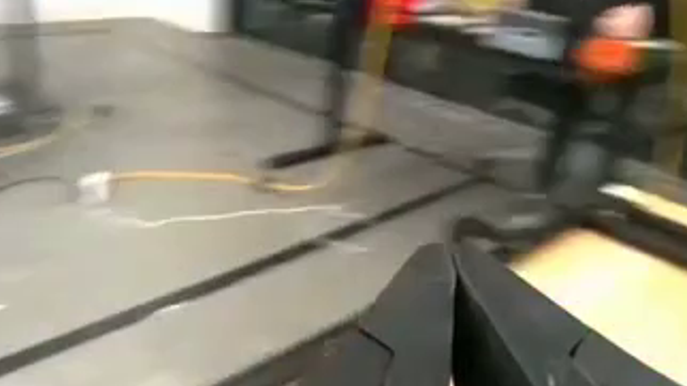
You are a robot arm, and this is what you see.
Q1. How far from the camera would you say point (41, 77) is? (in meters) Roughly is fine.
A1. 4.43 meters

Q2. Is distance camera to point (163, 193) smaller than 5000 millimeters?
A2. yes

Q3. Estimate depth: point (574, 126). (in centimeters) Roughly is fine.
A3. 229 centimeters

